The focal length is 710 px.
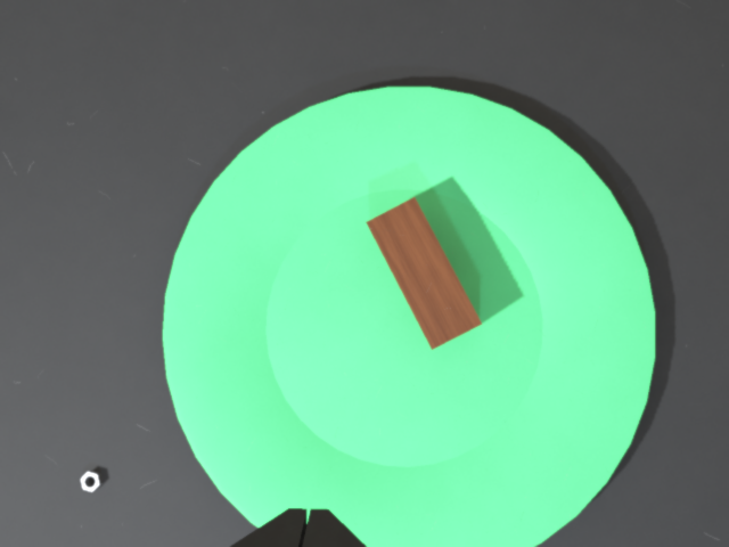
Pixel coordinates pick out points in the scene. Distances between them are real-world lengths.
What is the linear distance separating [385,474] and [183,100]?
24.4 centimetres

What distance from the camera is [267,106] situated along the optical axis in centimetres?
41.5

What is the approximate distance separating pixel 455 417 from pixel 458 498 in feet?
0.137

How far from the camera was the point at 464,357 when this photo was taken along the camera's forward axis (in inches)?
15.18

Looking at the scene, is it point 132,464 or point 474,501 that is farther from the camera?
point 132,464

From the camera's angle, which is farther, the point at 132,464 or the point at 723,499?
the point at 132,464

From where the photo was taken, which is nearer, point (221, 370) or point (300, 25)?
point (221, 370)

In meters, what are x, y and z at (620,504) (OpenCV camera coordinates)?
(0.135, 0.122, 0.374)

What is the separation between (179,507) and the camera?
1.301ft

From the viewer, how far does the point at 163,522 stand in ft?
1.301

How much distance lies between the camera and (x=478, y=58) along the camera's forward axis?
40.5 centimetres

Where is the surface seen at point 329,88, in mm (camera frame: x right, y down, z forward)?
(-20, -107, 412)

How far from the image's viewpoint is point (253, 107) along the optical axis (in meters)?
0.415

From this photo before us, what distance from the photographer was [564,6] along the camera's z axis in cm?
40.3

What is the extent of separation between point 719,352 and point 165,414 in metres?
0.305

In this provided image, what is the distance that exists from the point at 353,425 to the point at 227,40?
236 mm

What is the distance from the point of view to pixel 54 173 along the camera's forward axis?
0.424m
